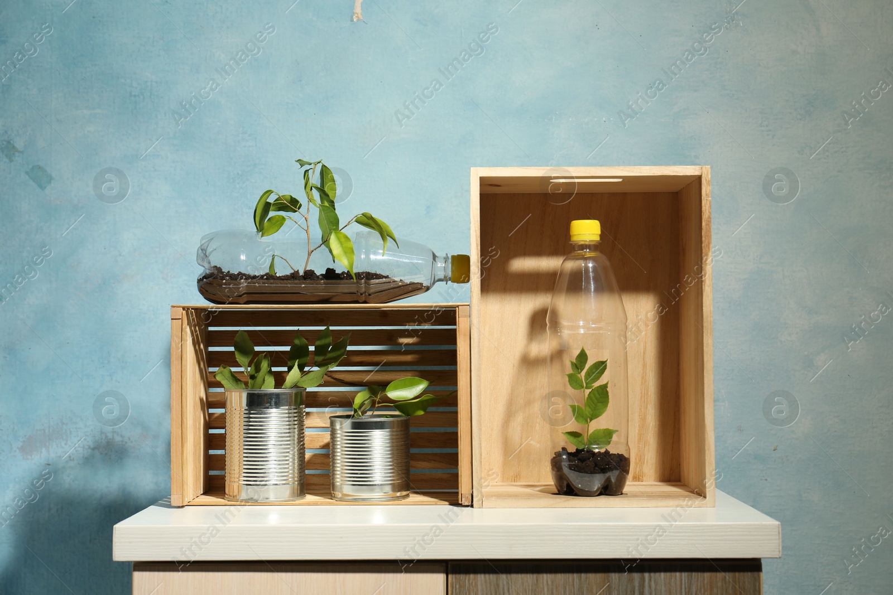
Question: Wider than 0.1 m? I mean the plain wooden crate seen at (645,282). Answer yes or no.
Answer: yes

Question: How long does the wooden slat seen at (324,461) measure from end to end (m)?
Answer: 0.272 m

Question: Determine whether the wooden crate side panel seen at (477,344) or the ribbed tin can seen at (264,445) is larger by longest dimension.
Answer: the wooden crate side panel

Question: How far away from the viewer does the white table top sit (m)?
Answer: 0.828 m

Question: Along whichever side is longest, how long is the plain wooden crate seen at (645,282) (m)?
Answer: 0.361 m

